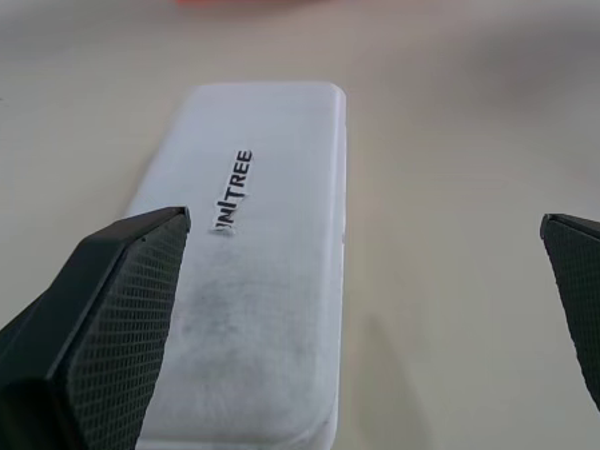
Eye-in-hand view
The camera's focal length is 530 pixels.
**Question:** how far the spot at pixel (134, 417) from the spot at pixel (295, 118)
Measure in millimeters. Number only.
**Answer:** 140

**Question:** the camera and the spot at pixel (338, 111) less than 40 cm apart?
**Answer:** yes

